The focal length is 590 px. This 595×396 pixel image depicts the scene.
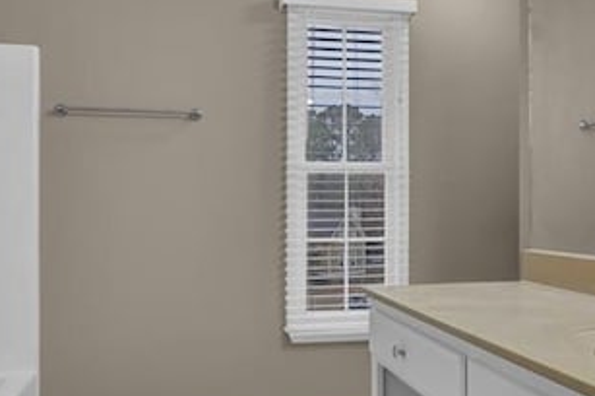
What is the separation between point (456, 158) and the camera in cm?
308

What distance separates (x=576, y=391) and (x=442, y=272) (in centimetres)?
229

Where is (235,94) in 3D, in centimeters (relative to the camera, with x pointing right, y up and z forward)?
(-30, 50, 292)

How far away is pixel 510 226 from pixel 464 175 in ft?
1.22

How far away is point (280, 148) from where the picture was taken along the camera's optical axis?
2947mm

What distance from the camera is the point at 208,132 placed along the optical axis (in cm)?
289

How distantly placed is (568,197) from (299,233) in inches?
53.3

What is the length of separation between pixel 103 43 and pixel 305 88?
969 millimetres

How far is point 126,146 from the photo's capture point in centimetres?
284

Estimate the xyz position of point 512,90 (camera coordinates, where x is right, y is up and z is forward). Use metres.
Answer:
(1.15, 0.57, 3.14)

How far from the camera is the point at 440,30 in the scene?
3.09 metres

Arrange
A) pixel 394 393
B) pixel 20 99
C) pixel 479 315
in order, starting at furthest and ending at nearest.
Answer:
pixel 20 99 → pixel 394 393 → pixel 479 315

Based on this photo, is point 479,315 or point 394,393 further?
point 394,393

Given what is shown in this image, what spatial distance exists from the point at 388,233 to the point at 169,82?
131cm

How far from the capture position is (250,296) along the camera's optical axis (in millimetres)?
2923

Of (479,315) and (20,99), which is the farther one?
(20,99)

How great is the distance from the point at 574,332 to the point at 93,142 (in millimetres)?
2289

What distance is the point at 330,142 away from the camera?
9.75ft

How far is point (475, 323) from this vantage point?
1228 millimetres

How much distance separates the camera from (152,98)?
112 inches

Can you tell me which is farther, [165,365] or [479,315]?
[165,365]

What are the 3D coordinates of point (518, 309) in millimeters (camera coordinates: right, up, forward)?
(533, -269, 1409)

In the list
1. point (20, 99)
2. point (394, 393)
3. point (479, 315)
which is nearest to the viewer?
point (479, 315)
